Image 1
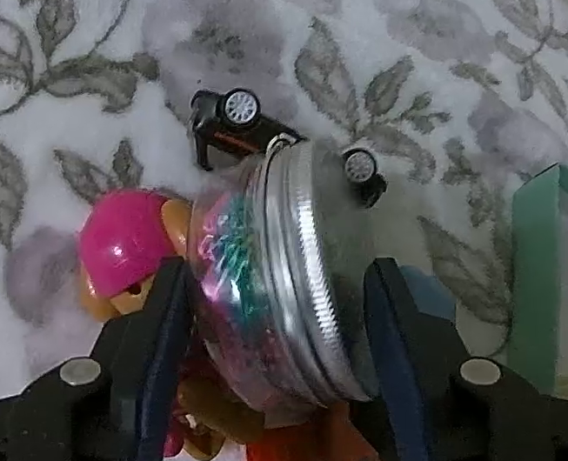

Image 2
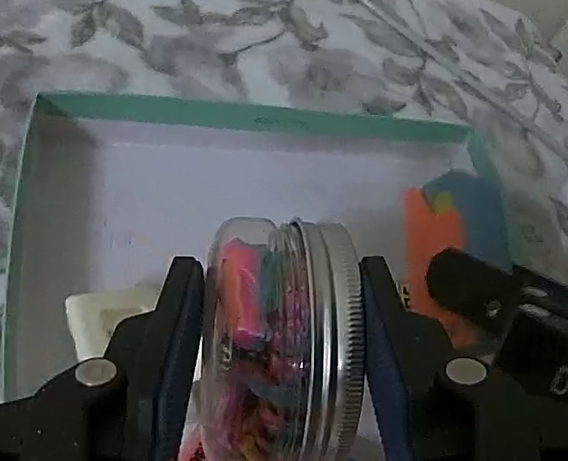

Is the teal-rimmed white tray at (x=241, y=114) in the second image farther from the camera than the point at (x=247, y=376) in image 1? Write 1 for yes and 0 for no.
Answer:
1
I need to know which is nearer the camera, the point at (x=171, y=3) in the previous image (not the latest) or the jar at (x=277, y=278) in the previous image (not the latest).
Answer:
jar at (x=277, y=278) in the previous image (not the latest)
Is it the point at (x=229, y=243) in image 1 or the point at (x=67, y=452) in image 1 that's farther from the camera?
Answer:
point at (x=229, y=243) in image 1
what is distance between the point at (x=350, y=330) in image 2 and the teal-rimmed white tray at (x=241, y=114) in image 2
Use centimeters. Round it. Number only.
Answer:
16
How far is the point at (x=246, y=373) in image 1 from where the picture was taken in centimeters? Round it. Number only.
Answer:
11
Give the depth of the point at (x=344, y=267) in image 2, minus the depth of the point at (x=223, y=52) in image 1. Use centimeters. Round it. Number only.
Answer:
-10
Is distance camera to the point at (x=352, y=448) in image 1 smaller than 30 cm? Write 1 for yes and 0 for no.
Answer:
1
